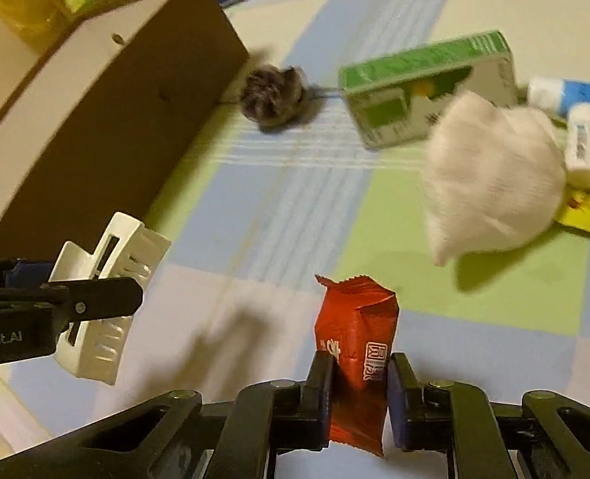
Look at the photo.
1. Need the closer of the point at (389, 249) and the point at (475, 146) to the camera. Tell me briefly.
The point at (475, 146), it seems.
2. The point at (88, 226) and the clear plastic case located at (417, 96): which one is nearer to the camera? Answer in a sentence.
I'd need a view that shows the clear plastic case, and this one doesn't.
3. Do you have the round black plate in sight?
no
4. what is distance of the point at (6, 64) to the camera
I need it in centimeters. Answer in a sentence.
I'd estimate 142.5 centimetres.
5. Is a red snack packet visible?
yes
